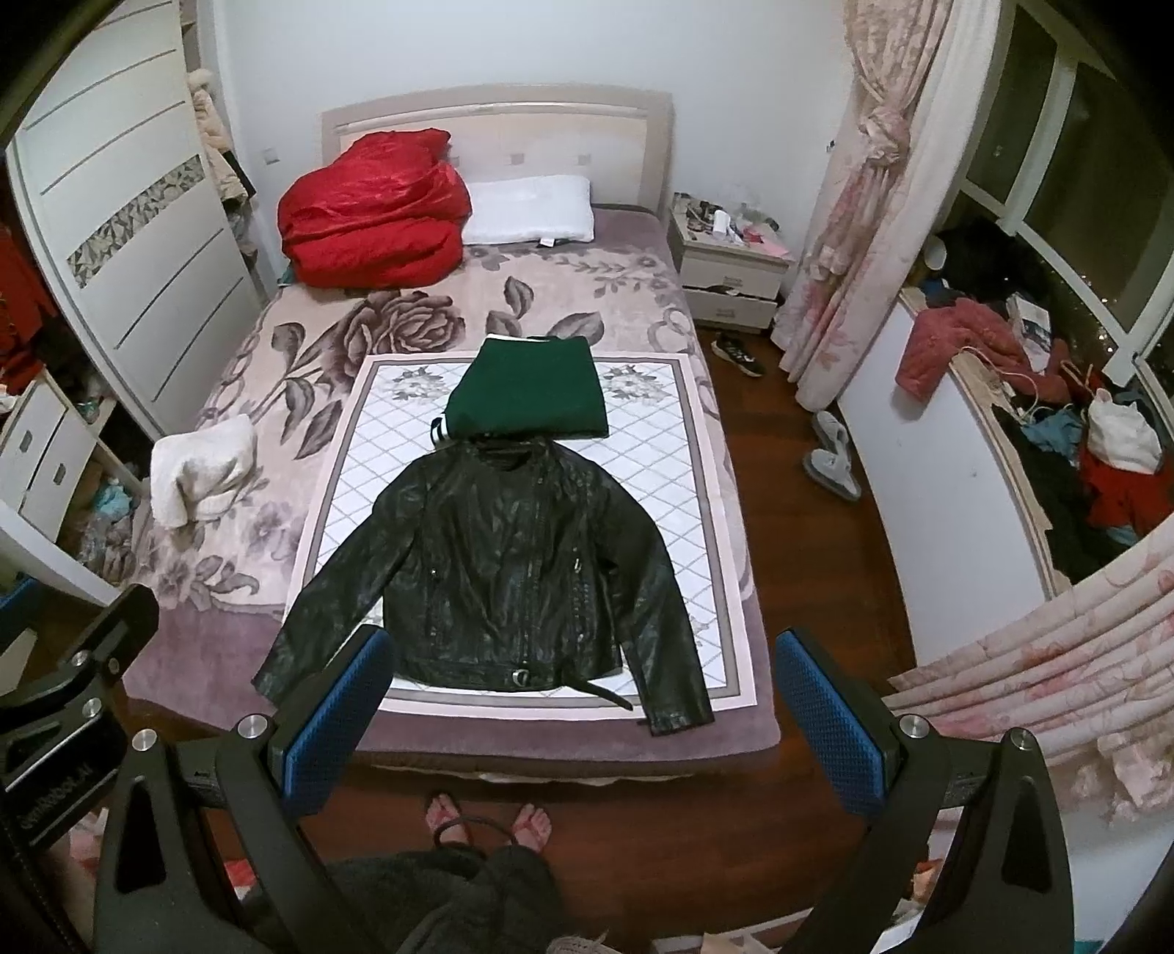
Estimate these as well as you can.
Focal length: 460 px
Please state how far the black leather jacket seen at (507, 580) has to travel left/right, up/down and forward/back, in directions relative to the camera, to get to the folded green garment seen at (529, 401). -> Right by 2.2 centimetres, then up by 33.8 centimetres, then forward by 13.2 centimetres
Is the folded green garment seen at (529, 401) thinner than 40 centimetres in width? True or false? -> True
